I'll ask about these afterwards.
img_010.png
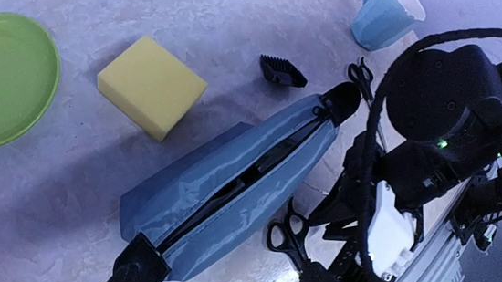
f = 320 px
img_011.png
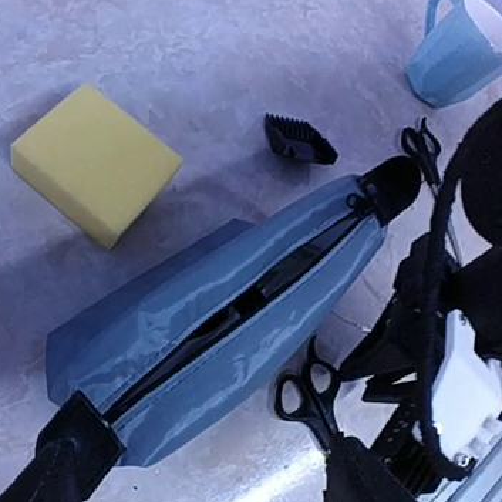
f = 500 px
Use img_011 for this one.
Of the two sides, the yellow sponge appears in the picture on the left.
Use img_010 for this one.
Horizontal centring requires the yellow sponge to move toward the right.
